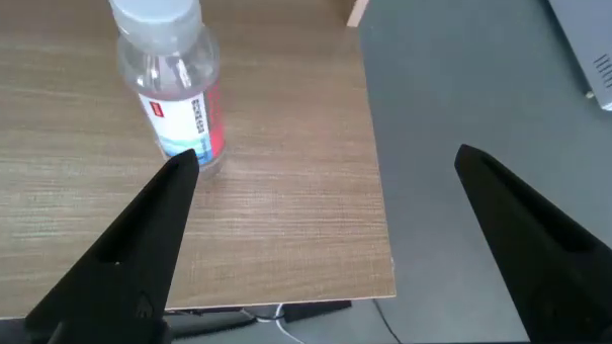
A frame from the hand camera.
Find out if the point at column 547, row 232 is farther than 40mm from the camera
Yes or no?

Yes.

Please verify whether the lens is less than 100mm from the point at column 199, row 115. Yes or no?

No.

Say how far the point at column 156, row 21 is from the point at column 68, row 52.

Close to 263mm.

